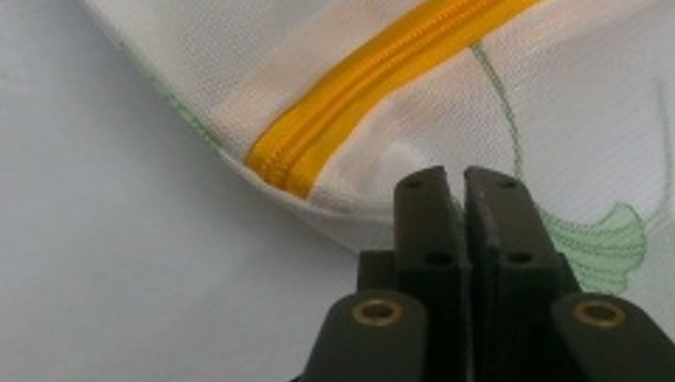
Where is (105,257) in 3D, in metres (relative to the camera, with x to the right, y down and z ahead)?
(-0.042, 0.012, 0.116)

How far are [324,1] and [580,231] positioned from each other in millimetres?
68

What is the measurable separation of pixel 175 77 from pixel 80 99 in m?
0.02

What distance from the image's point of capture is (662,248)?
0.11 metres

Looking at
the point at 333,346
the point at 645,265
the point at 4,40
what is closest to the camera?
the point at 333,346

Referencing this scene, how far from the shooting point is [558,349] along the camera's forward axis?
0.216ft

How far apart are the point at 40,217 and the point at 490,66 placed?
0.09 meters

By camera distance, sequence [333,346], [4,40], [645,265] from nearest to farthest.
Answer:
1. [333,346]
2. [645,265]
3. [4,40]

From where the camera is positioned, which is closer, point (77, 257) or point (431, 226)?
point (431, 226)

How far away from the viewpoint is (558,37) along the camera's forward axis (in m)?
0.13

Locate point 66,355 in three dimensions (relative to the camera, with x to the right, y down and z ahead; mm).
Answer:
(-46, 29, 109)

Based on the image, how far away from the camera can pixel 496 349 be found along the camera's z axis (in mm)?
75

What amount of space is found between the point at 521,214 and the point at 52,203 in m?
0.09

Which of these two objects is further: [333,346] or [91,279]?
[91,279]

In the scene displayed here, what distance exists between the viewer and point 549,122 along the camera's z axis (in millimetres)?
121

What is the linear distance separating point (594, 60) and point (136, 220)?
9.9 centimetres

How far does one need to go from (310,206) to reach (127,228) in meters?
0.04

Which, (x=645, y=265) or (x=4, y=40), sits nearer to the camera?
(x=645, y=265)

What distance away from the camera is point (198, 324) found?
11.0 centimetres

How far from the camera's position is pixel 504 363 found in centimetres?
7.5

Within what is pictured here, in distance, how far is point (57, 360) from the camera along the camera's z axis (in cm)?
10.9

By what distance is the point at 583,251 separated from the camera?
109mm

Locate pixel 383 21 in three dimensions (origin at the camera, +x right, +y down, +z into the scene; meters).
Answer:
(0.010, -0.034, 0.124)
